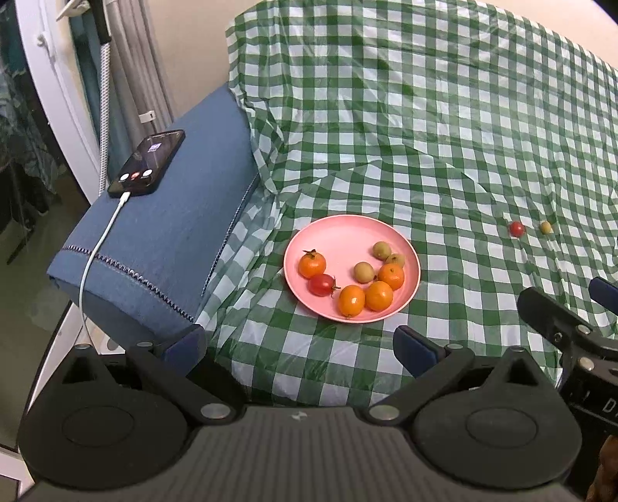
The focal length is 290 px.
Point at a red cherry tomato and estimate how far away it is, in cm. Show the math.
Position in the image: (320, 285)
Endpoints: (308, 289), (334, 281)
Apparent size = sqrt((334 - 308)**2 + (289 - 281)**2) = 27 px
Actual size ~ 3.7 cm
Depth = focal length * actual size / apparent size = 290 * 3.7 / 27 = 39.7 cm
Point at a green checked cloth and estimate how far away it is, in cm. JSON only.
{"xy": [451, 121], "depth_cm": 57.0}
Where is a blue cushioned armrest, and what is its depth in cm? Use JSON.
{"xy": [149, 272], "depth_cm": 27.5}
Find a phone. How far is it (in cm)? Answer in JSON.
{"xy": [140, 175], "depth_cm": 32.9}
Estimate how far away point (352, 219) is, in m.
0.465
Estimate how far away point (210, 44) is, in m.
0.737
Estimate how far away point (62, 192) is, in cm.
100.3
